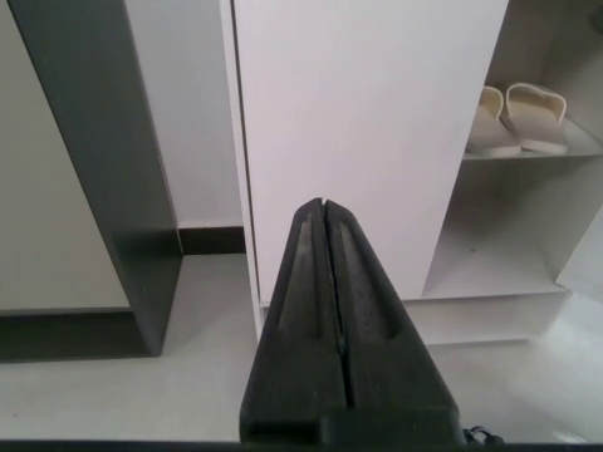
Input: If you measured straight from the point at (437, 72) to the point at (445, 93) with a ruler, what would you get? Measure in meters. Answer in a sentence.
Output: They're about 0.024m apart.
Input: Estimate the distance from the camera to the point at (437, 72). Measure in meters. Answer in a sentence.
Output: It's roughly 0.395m from the lens.
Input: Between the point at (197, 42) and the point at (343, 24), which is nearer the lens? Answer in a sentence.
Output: It looks like the point at (343, 24) is nearer.
